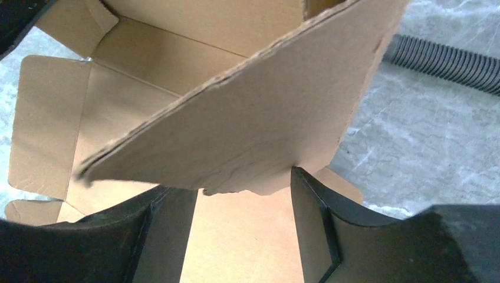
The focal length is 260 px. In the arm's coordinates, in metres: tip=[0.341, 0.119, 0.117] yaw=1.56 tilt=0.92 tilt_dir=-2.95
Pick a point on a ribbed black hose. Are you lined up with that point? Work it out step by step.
Ribbed black hose: at (467, 68)
Where the gripper would land if lowered straight down: (277, 161)
Gap right in the picture: about 0.154 m
Gap up in the picture: about 0.076 m
Picture right, in the arm's axes = (cos(yaw), sin(yaw)) = (cos(1.56), sin(1.56)) = (0.011, 1.000)
Picture up, in the arm's axes = (-sin(yaw), cos(yaw)) = (-1.000, 0.011)
Move = gap right * picture right + gap up * picture up = 0.154 * (0.011, 1.000) + 0.076 * (-1.000, 0.011) = (-0.074, 0.155) m
New position = tip + move = (0.341, 0.119) + (-0.074, 0.155) = (0.267, 0.274) m
Length of the move = sqrt((-0.074)^2 + 0.155^2) = 0.172 m
Lined up (within 0.02 m)? 0.172 >= 0.02, so no
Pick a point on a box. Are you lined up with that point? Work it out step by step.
Box: at (219, 85)
Where the gripper would land if lowered straight down: (277, 161)
Gap right in the picture: about 0.021 m (as if seen from straight overhead; perspective puts the point's pixel left of the landing spot)
Gap up in the picture: about 0.030 m
Picture right, in the arm's axes = (cos(yaw), sin(yaw)) = (cos(1.56), sin(1.56)) = (0.011, 1.000)
Picture up, in the arm's axes = (-sin(yaw), cos(yaw)) = (-1.000, 0.011)
Move = gap right * picture right + gap up * picture up = 0.021 * (0.011, 1.000) + 0.030 * (-1.000, 0.011) = (-0.030, 0.021) m
New position = tip + move = (0.341, 0.119) + (-0.030, 0.021) = (0.311, 0.140) m
Length of the move = sqrt((-0.030)^2 + 0.021^2) = 0.037 m
Lined up (within 0.02 m)? 0.037 >= 0.02, so no
